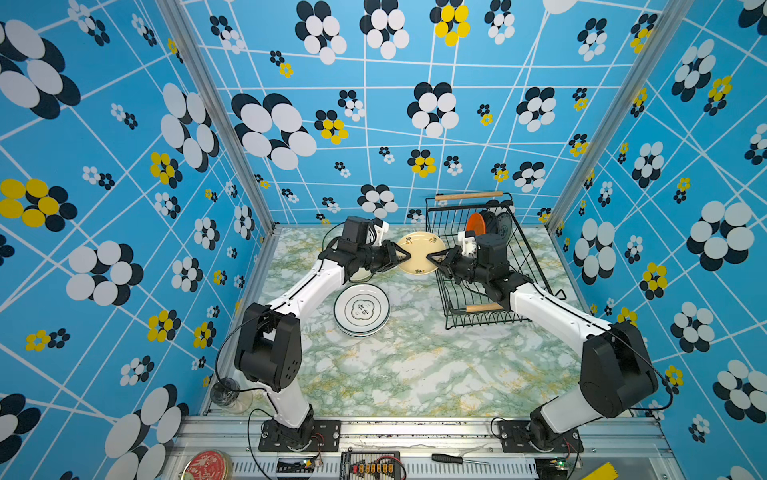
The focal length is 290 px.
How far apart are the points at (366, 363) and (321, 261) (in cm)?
40.4
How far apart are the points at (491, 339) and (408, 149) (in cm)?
68.2
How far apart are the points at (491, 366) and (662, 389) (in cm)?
41.4
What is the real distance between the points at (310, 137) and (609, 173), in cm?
97.7
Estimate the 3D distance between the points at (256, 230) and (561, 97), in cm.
115.1
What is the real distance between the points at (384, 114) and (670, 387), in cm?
107.0
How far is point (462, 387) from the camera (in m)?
0.832
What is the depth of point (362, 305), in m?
0.959
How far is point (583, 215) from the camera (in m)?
1.073
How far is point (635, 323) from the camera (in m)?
0.847
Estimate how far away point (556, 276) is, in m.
1.067
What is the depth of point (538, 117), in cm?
91.8
